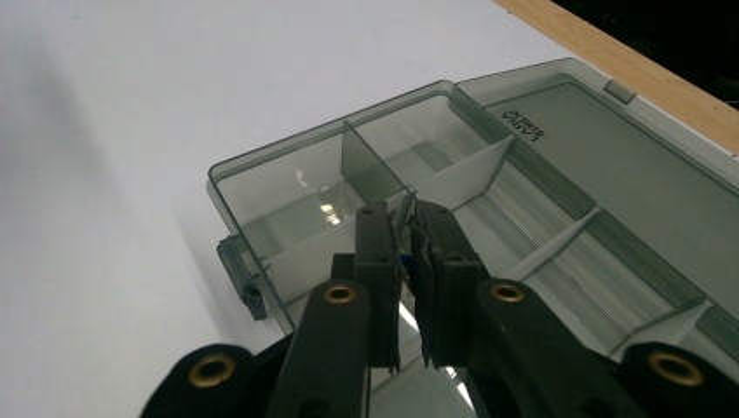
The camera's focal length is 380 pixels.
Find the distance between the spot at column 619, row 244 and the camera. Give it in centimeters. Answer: About 15.2 cm.
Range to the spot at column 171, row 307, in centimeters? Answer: 15.8 cm or so.
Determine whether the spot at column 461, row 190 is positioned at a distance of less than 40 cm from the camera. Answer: yes
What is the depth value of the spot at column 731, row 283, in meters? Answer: 0.191 m or so.
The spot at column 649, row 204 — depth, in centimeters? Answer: Depth: 21.7 cm.
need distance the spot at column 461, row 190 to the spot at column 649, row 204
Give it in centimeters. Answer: The distance is about 12.1 cm.
